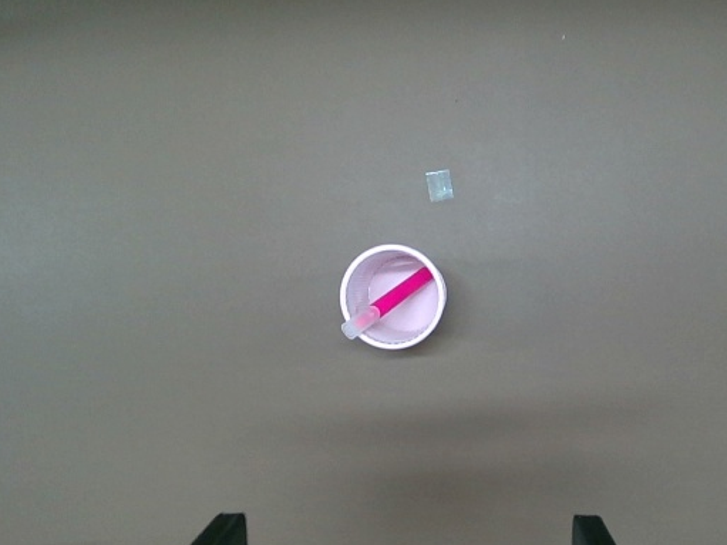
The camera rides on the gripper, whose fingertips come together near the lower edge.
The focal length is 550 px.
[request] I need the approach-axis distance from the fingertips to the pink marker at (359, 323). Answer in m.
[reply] 0.313 metres
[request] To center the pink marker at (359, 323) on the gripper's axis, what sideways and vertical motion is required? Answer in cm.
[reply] 6.5 centimetres to the left, then 3.1 centimetres up
